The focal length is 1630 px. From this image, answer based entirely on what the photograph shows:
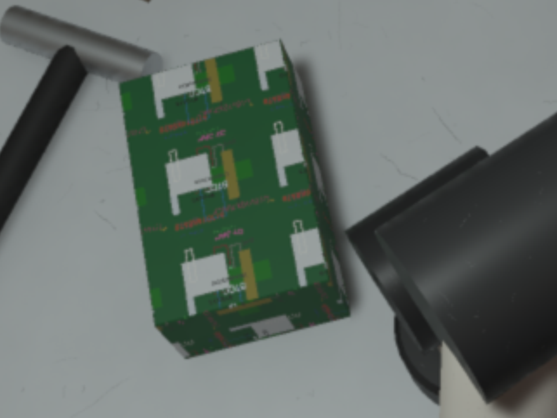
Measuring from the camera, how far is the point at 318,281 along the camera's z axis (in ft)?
3.02

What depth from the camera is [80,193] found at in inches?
41.43

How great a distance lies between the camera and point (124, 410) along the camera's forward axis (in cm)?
98.8

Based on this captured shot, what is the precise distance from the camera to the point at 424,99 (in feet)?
3.35
